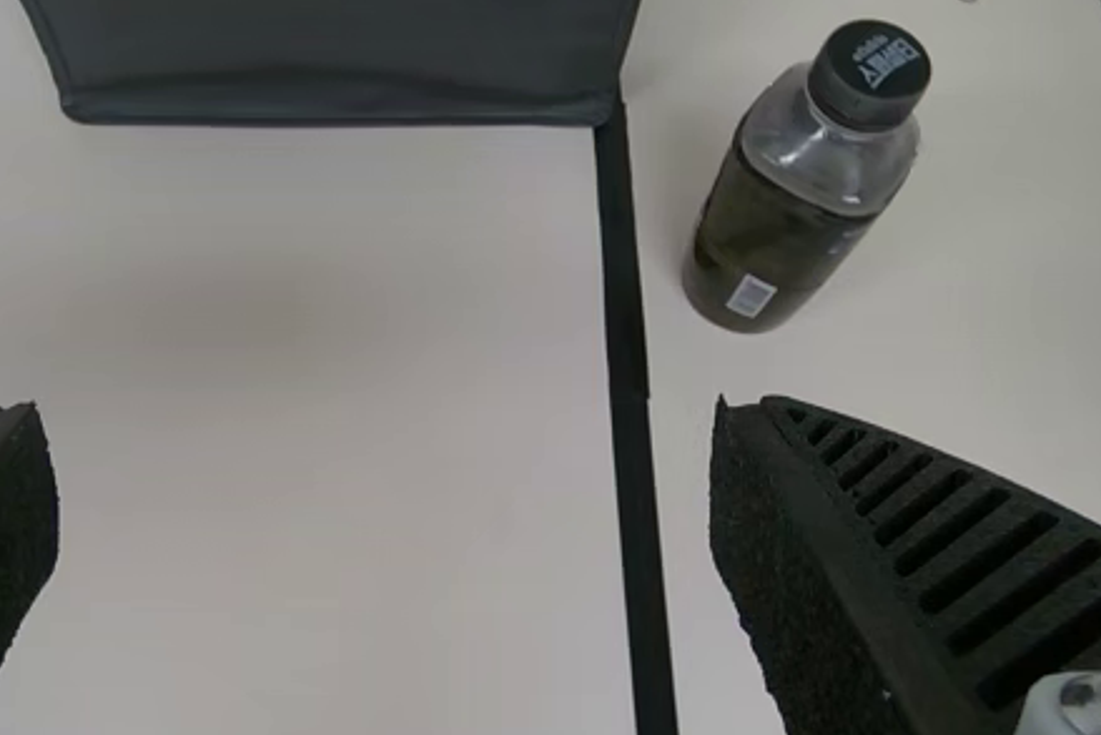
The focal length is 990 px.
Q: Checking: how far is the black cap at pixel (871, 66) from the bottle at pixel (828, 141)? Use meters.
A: It's about 0.030 meters.
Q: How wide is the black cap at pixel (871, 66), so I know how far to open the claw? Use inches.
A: I'd put it at 1.5 inches.
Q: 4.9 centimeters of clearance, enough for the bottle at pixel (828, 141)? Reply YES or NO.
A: NO
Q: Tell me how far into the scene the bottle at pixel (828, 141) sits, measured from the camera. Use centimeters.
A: Looks like 36.9 centimeters.
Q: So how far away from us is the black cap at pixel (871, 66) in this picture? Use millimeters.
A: I'd say 351 millimeters.
